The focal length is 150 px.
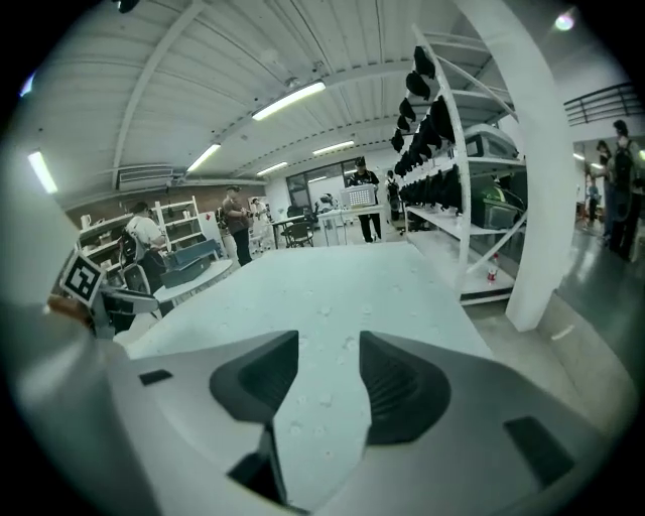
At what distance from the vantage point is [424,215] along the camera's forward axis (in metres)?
1.410

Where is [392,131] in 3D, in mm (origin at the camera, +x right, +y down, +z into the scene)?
(1989, -3852, 3696)

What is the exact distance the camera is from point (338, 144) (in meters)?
3.724

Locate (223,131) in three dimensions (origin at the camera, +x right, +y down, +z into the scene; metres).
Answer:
(-2.137, -2.557, 2.213)

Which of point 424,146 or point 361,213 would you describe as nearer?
point 424,146

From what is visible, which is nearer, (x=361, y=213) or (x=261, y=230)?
(x=361, y=213)

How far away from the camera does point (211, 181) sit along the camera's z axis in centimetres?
381.2

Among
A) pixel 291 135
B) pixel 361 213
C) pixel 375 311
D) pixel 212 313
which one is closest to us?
pixel 375 311

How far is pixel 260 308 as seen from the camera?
12.81 inches

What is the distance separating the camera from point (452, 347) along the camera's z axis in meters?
0.146

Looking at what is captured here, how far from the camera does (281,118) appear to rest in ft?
8.038

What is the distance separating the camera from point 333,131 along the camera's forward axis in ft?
11.308

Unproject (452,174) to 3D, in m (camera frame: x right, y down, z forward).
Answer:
(0.681, -0.449, 0.637)

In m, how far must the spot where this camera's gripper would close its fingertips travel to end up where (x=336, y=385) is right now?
0.105

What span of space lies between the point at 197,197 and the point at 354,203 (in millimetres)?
4810

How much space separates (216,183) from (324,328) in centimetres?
579.9

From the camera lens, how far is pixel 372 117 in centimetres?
291.5

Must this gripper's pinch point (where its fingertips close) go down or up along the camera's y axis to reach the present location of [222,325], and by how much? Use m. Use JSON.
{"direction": "down", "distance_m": 0.098}

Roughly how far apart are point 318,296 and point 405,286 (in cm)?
19.0

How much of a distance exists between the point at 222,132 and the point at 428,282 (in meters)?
4.032

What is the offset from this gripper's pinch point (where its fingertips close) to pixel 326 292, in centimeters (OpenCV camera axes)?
(0.3, 3.0, 23.8)

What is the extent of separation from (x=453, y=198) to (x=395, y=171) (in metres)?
1.953

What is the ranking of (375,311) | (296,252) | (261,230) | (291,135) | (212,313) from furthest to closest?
(261,230) → (291,135) → (296,252) → (212,313) → (375,311)

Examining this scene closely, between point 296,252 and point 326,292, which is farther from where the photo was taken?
point 296,252

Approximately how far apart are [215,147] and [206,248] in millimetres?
1982

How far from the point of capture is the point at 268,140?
326.6 centimetres

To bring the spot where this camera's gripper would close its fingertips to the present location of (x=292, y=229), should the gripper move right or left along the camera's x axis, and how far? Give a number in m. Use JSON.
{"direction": "left", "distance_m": 0.578}
